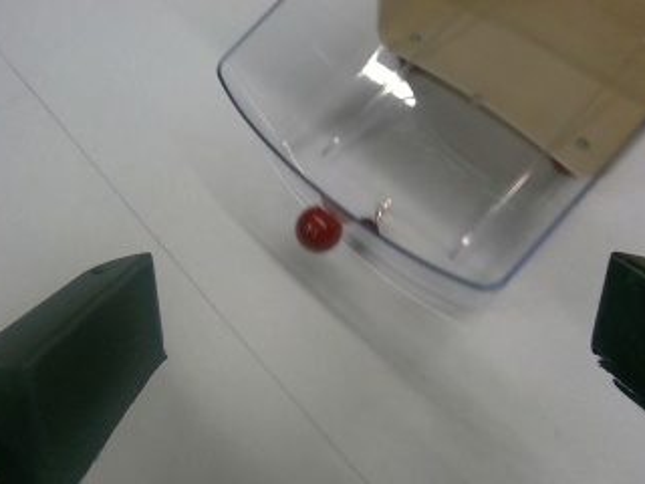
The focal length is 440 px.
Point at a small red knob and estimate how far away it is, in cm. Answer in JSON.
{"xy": [317, 226], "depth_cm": 15.5}
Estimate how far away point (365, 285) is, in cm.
18.1
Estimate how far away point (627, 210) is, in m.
0.190
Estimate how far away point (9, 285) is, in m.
0.191
